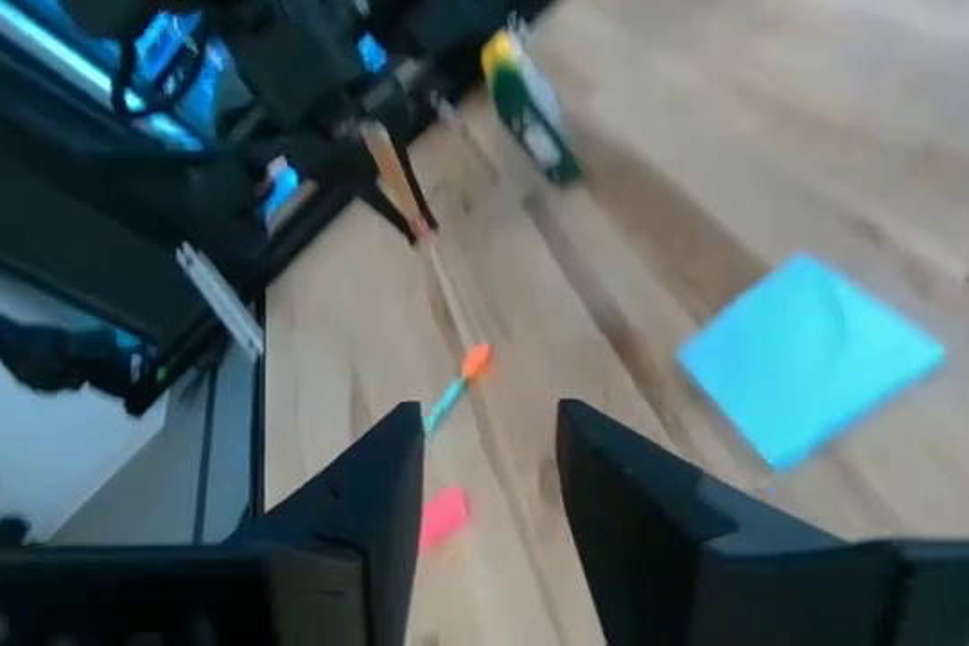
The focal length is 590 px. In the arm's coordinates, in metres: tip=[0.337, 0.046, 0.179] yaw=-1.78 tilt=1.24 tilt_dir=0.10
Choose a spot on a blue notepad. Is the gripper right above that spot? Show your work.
Blue notepad: at (813, 359)
Spot straight below the gripper: (807, 639)
Offset right in the image ≈ 0.046 m
Offset up in the image ≈ 0.100 m
Image right, in the arm's axes = (cos(yaw), sin(yaw)) = (cos(-1.78), sin(-1.78)) = (-0.208, -0.978)
Image up, in the arm's axes = (-sin(yaw), cos(yaw)) = (0.978, -0.208)
Move = offset right × image right + offset up × image up = 0.046 × (-0.208, -0.978) + 0.100 × (0.978, -0.208) = (0.088, -0.066) m
Goal = tip + move = (0.337, 0.046) + (0.088, -0.066) = (0.425, -0.020) m
Distance to move = √(0.088² + (-0.066)²) = 0.110 m
Lined up (within 0.02 m)? 0.110 ≥ 0.02, so no
